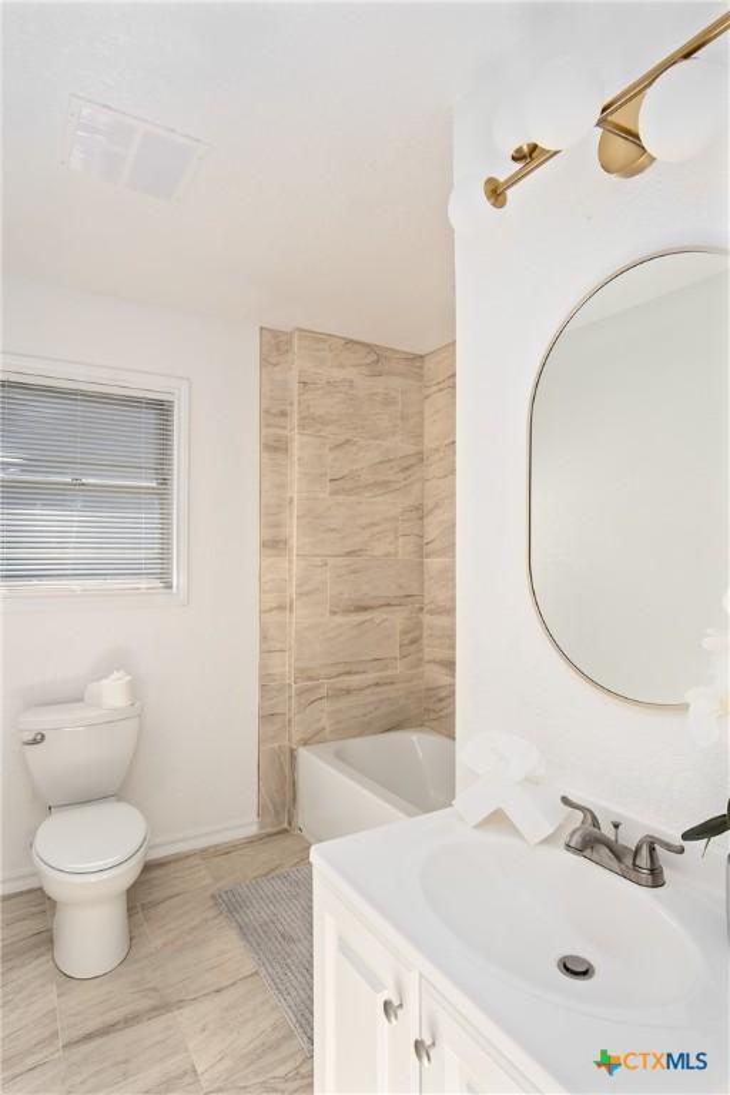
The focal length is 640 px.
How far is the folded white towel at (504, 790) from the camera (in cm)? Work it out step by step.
Opposite edges: (521, 736), (521, 837)
Physical size ≈ 21.0 cm
Size in the image = 837 - 736 = 101 px
Distance from the camera = focal length × physical size / size in the image = 640 × 21.0 / 101 = 133.1 cm
